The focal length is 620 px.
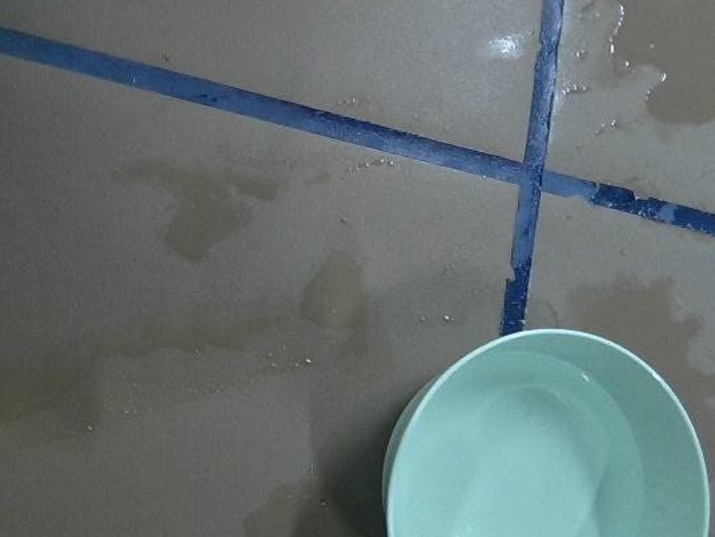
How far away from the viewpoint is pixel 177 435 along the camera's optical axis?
0.734 ft

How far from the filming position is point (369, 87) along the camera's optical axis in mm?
259

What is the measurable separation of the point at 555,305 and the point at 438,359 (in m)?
0.058

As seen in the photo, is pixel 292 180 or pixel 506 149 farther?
pixel 506 149

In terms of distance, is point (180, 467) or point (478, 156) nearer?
point (180, 467)

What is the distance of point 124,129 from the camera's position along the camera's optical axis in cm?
23.3

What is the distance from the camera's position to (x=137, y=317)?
0.226 m

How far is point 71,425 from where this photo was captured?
0.215m

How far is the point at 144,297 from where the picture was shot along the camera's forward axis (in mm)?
227

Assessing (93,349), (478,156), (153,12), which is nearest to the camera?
(93,349)

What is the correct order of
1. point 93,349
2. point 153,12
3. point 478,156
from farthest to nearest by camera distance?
point 478,156 → point 153,12 → point 93,349

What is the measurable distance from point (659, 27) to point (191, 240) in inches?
9.35

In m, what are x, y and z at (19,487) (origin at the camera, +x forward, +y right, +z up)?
(0.209, -0.117, -0.076)

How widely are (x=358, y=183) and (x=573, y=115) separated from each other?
0.105m

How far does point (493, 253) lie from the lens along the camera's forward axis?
10.35 inches

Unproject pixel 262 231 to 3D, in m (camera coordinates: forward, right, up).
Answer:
(0.241, -0.037, 0.014)

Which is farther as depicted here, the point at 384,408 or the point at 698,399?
the point at 698,399

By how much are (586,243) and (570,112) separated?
0.192 feet

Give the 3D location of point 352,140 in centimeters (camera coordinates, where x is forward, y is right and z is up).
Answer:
(25.4, -0.2, 5.2)

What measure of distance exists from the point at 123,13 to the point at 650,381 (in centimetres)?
24.0

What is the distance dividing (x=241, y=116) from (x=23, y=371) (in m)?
0.124

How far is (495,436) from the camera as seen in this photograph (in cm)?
24.6

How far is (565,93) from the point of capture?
28.1 centimetres
